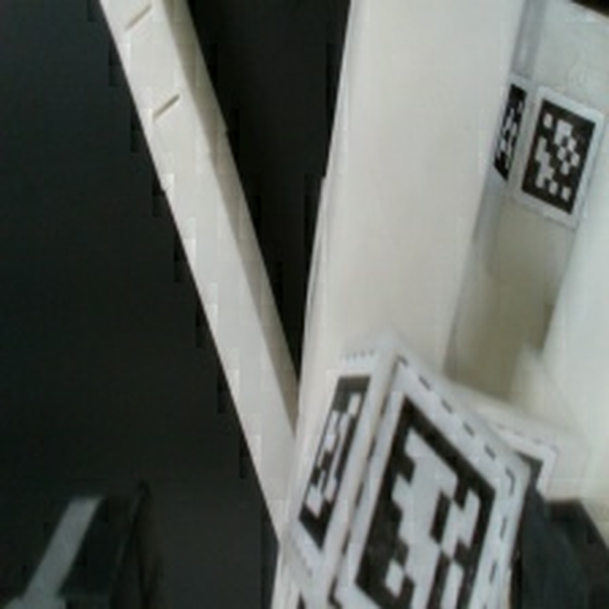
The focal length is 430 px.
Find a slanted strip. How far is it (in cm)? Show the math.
Position in the image: (205, 246)
Opposite edges: (190, 266), (257, 244)
Span in the image = sqrt((257 - 190)**2 + (266 - 244)**2) = 71 px
True span ~ 3.0 cm
Distance = focal length * true span / span in the image = 430 * 3.0 / 71 = 18.2 cm
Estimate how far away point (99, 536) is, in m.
0.073
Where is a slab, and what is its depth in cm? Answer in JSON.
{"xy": [409, 218], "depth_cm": 9.4}
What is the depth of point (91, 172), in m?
0.193
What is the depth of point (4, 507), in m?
0.230
